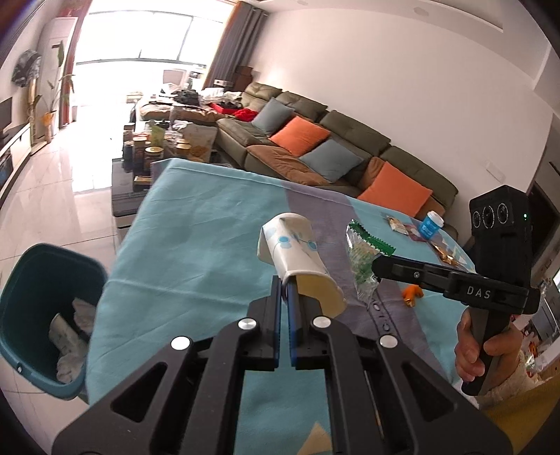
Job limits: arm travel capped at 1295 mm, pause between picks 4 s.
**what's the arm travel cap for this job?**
1295 mm

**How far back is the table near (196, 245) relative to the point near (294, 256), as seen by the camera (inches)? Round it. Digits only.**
4

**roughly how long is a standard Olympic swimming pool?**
An Olympic swimming pool is 50 metres long.

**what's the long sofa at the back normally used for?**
Sitting or lounging

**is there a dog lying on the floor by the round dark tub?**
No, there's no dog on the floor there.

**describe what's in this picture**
A living room with a long table, black gripper prongs by a white curved object, a hand holding a black device on the right, and a sofa with orange and grey cushions behind.

